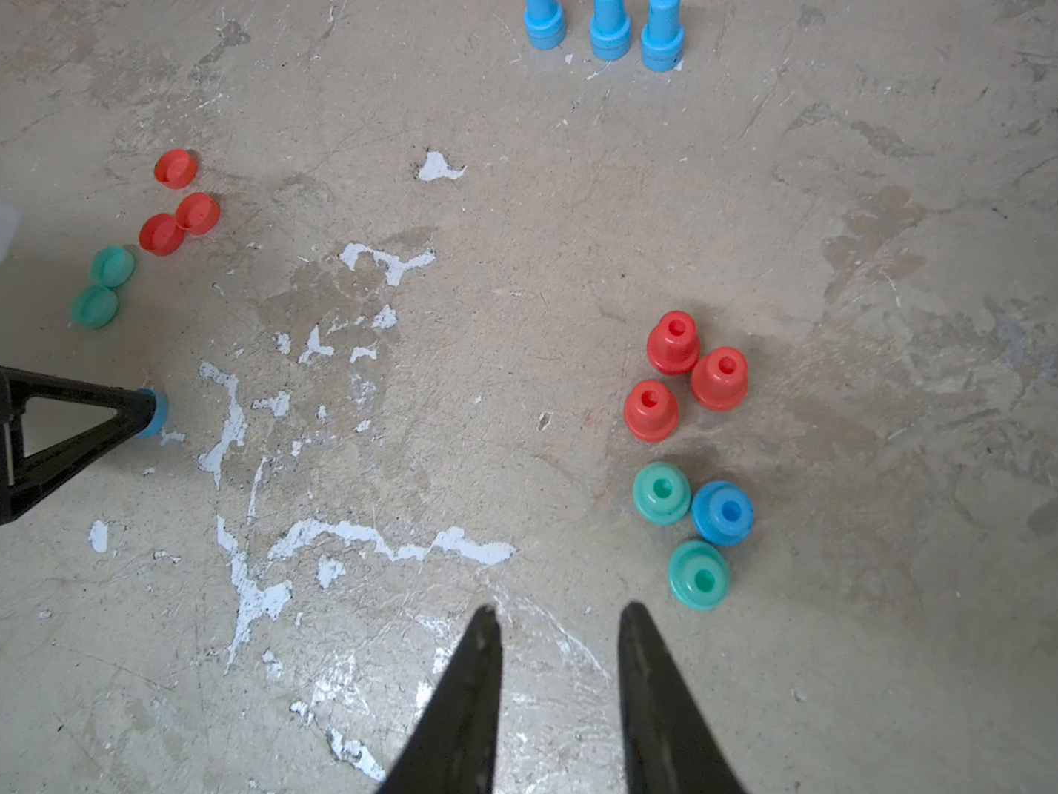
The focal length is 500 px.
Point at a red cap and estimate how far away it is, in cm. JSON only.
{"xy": [673, 345], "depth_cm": 22.7}
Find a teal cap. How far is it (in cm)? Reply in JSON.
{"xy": [659, 487], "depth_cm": 21.2}
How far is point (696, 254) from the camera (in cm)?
27.4
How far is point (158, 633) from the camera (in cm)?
25.6
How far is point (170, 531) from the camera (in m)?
0.272
